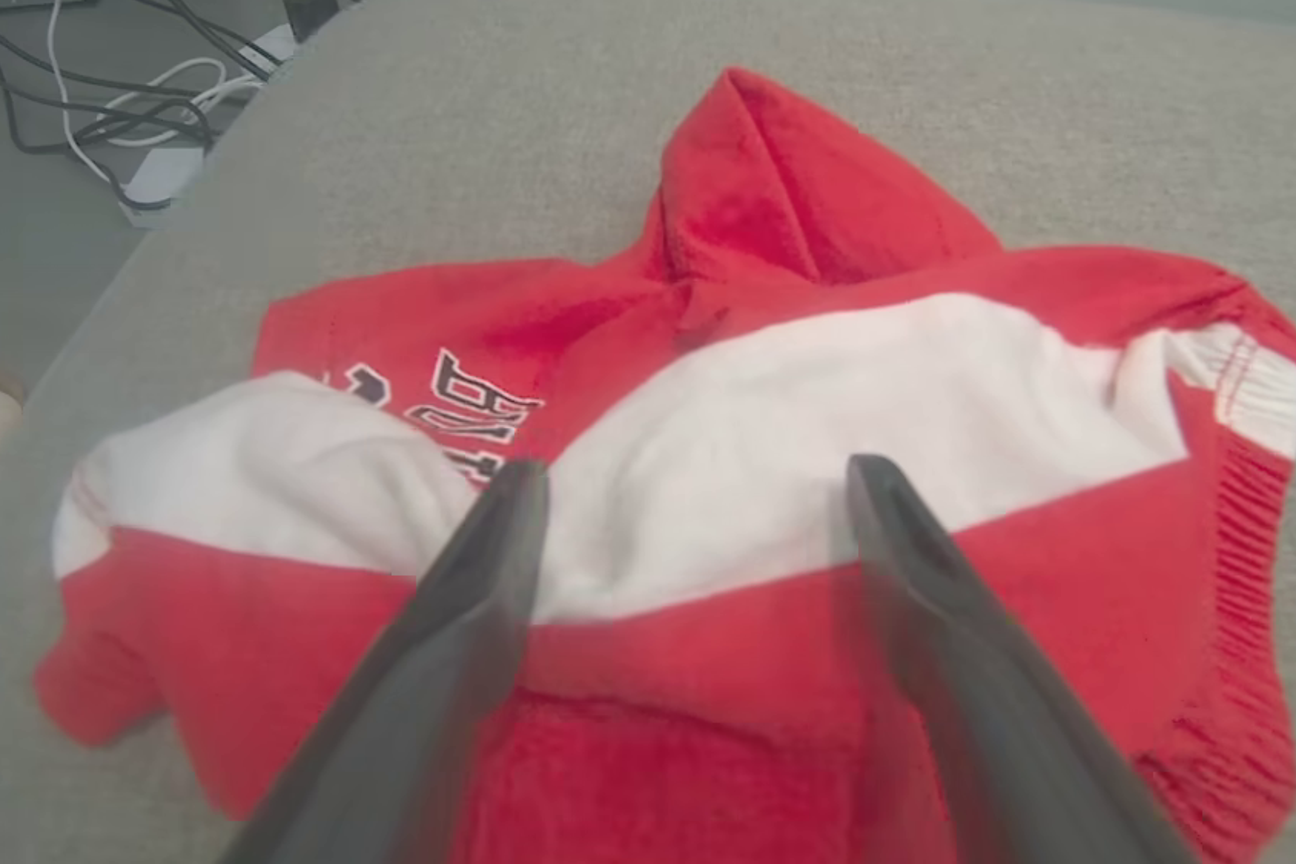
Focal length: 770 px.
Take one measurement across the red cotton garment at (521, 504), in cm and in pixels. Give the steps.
Real size ≈ 21.0 cm
Opposite edges: (65, 500), (1281, 512)
Size in pixels = √((1281 − 65)² + (512 − 500)²) = 1216 px
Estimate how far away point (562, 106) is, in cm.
24.1
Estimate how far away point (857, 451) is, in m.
0.11
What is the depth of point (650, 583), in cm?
9.2
